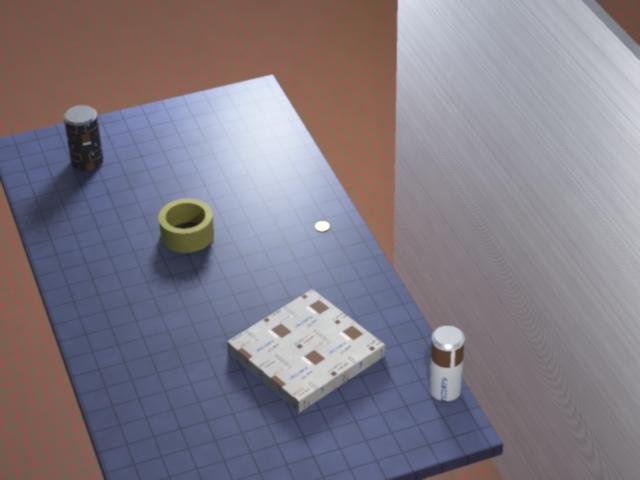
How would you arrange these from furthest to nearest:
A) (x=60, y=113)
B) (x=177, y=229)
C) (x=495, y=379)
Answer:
1. (x=60, y=113)
2. (x=495, y=379)
3. (x=177, y=229)

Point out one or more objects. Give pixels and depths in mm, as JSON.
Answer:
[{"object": "can", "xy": [446, 363], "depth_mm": 2439}, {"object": "box", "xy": [305, 350], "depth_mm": 2561}]

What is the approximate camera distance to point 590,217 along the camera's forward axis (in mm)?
2604

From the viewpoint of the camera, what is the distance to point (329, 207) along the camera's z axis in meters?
2.89

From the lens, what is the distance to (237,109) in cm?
314.3

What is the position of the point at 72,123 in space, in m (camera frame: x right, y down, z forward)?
(-0.485, -0.228, 2.915)

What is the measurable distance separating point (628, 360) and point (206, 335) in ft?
2.44

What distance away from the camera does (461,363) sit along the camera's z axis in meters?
2.46

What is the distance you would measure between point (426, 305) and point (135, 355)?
1149mm

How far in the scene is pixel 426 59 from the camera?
10.412ft

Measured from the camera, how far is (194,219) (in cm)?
286.3

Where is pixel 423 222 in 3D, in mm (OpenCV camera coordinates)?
(241, -41, 3459)

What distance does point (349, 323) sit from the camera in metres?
2.61

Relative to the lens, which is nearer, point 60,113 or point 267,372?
point 267,372

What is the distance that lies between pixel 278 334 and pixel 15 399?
4.029 ft

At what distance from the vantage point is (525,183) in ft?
9.31

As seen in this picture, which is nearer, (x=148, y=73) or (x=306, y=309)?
(x=306, y=309)

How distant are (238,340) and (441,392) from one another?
14.43 inches
